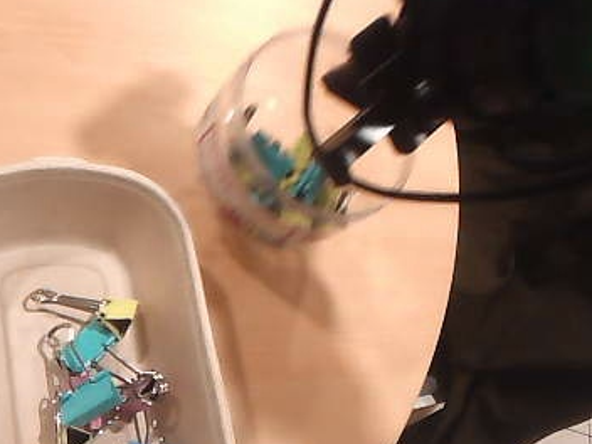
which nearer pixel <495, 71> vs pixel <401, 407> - pixel <495, 71>
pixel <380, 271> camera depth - 47 centimetres
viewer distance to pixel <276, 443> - 39 centimetres
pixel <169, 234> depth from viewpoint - 37 centimetres
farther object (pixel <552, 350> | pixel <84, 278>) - pixel <552, 350>
